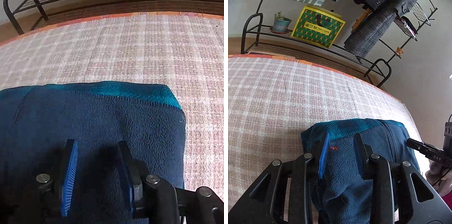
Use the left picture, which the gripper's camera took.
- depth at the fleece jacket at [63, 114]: 16.2 cm
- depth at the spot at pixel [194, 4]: 82.2 cm
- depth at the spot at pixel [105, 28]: 35.0 cm
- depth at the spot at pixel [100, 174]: 12.6 cm
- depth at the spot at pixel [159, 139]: 13.6 cm
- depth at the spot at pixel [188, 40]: 28.4 cm
